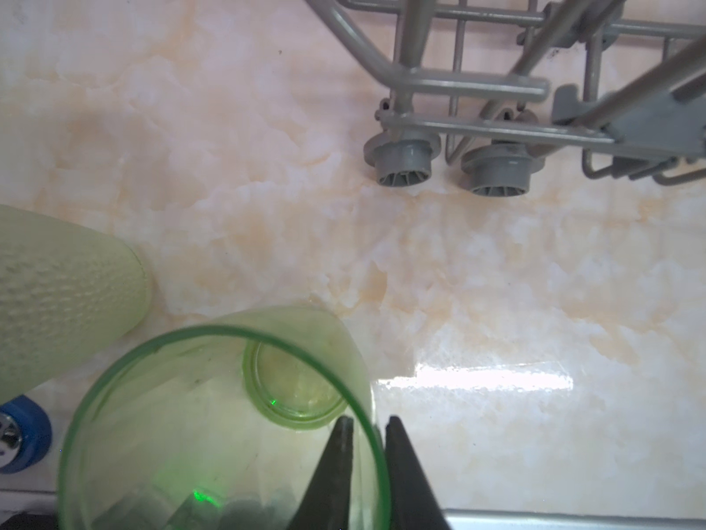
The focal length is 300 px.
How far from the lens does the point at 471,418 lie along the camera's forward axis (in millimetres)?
161

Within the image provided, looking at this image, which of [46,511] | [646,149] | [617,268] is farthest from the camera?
[46,511]

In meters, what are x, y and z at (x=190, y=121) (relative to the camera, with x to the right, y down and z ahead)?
(-0.088, -0.073, 0.165)

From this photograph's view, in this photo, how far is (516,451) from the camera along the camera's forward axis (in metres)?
0.161

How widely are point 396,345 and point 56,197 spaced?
0.202m

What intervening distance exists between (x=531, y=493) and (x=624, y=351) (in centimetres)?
9.0

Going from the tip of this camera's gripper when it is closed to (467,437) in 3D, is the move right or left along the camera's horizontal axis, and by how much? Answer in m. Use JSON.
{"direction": "right", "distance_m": 0.060}

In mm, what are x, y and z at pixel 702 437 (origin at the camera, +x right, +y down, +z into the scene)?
(194, 89, 155)

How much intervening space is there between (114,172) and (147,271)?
0.054m

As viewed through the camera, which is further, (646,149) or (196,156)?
(196,156)

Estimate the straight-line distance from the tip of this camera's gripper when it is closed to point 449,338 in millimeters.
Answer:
84

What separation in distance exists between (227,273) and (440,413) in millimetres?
138

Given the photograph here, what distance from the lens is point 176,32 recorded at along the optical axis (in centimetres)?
16.4

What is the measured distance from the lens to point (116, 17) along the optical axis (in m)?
0.165

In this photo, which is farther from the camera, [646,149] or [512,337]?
[512,337]

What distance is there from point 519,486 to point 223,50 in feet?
0.908

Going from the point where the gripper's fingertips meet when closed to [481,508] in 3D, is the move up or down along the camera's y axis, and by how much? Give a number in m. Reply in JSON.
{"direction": "down", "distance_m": 0.077}

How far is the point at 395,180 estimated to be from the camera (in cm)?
14.9

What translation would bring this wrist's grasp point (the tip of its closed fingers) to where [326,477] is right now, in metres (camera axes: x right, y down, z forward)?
(-0.009, -0.005, -0.025)

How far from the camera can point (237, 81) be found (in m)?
0.163

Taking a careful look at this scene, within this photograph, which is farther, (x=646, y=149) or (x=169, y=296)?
(x=169, y=296)

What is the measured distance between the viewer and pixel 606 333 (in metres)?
0.156

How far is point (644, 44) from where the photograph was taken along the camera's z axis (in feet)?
0.492

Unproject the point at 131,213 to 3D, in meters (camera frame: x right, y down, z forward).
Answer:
(-0.122, -0.027, 0.168)

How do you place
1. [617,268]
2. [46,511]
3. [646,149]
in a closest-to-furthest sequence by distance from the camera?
[646,149], [617,268], [46,511]

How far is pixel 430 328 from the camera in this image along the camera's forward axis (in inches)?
6.35

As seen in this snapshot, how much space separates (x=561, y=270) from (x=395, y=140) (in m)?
0.114
